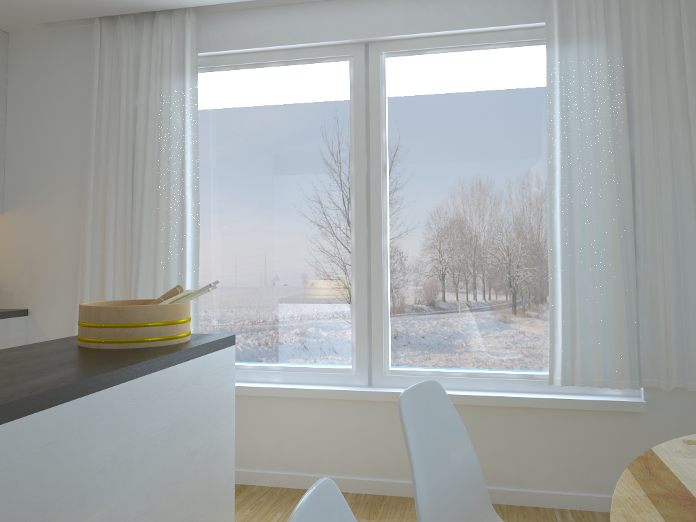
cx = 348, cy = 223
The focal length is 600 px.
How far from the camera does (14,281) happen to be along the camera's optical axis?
3735mm

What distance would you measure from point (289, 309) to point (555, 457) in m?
1.59

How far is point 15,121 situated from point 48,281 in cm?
104

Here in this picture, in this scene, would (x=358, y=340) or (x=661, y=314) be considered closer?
(x=661, y=314)

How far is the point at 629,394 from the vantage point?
9.83 feet

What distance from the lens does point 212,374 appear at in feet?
6.92

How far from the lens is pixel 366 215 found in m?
3.36

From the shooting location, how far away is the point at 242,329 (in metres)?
3.49

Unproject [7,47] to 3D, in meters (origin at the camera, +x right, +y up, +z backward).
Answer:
(-2.18, 1.12, -3.85)

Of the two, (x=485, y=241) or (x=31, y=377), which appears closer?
(x=31, y=377)

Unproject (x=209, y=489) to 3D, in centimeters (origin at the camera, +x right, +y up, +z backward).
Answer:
(-48, -92, -207)

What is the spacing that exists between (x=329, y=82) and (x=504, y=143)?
1.05 metres

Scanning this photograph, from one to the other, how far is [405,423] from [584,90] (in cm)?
218

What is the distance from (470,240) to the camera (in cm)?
324

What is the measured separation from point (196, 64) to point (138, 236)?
106 cm

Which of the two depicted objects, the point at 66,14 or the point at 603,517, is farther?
the point at 66,14

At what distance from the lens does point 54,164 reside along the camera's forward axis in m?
3.73

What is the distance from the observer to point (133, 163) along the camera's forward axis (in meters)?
3.55

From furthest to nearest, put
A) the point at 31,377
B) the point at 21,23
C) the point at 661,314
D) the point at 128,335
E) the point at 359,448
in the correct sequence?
the point at 21,23, the point at 359,448, the point at 661,314, the point at 128,335, the point at 31,377

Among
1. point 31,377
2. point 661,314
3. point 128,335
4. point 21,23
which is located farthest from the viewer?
point 21,23

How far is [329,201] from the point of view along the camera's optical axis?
135 inches

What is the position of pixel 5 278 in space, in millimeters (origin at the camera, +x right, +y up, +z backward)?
(-2138, -345, -3752)

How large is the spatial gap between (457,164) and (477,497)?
1960 mm
